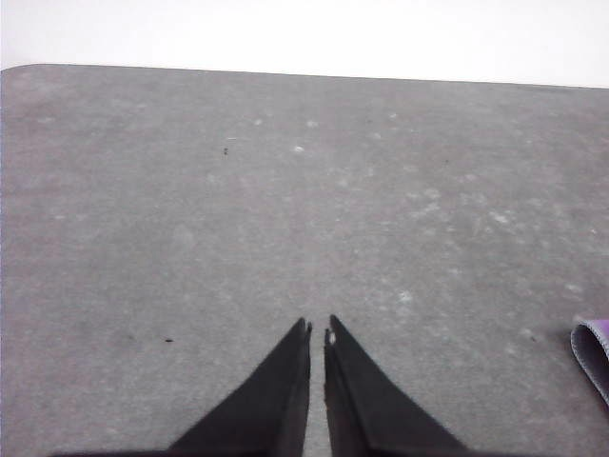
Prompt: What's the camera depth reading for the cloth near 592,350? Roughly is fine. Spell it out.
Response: two hundred fifty-nine millimetres

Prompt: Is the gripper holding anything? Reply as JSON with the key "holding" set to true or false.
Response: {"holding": false}

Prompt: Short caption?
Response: Gripper over a nearly empty grey surface

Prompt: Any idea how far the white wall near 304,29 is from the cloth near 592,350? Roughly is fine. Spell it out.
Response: five hundred eighty-seven millimetres

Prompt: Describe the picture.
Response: A mostly bare, speckled grey surface meets a white background, with dark gripper fingers at the bottom and part of a purple fabric-like item at the right edge.

